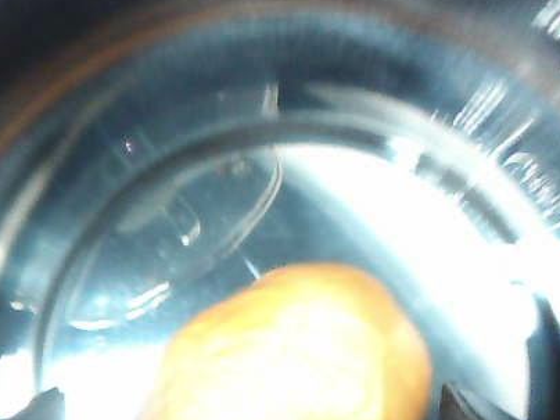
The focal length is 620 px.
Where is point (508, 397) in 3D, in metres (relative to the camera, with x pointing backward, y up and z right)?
(-0.159, -0.048, 0.058)

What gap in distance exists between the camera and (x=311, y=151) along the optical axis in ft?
0.594

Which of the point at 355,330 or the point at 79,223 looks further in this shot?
the point at 79,223

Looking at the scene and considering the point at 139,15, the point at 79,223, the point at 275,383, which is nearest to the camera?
the point at 275,383

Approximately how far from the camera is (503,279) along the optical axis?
0.550 ft

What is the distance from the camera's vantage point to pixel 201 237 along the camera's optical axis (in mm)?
182

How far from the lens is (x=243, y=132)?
179mm

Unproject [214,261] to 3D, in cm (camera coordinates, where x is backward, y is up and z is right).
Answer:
(-18.0, -1.5, -1.9)

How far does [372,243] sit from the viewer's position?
17.7 cm

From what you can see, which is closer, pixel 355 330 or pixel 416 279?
pixel 355 330

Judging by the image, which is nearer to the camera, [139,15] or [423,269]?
[139,15]

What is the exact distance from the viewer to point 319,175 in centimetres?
18.2

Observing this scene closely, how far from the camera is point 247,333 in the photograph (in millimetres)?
99

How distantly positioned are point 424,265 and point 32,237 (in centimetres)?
10.5

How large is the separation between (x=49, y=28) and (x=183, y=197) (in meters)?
0.059

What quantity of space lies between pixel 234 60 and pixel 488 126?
0.213 feet

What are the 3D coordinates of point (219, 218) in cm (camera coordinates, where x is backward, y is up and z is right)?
(-18.3, -0.2, -1.8)

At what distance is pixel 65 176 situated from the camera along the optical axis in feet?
0.540

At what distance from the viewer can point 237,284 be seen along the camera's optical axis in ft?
0.583

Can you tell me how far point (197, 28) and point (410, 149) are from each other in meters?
0.065

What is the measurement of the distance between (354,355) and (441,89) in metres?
0.085

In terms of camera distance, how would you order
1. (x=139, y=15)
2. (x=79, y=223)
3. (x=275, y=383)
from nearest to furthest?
(x=275, y=383), (x=139, y=15), (x=79, y=223)

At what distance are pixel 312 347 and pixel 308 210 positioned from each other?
0.087 m
